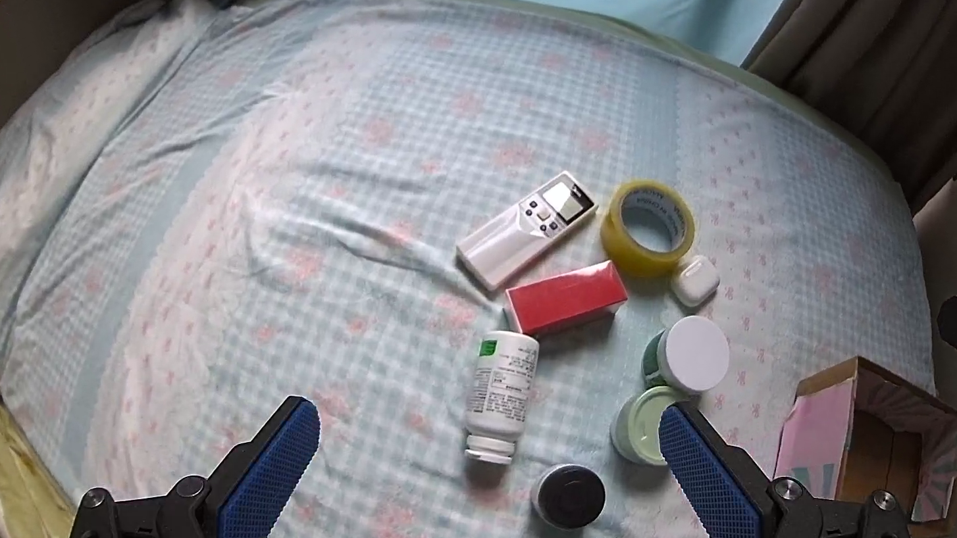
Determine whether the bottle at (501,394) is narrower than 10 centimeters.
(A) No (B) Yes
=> (B) Yes
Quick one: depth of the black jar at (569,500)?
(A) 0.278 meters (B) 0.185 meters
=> (A) 0.278 meters
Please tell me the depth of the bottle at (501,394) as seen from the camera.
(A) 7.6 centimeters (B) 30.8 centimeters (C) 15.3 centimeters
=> (B) 30.8 centimeters
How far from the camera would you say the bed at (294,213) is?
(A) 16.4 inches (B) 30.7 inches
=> (A) 16.4 inches
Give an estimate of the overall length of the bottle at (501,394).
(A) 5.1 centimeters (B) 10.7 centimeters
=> (B) 10.7 centimeters
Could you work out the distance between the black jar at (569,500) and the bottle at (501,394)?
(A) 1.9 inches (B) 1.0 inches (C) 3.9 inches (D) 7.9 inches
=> (C) 3.9 inches
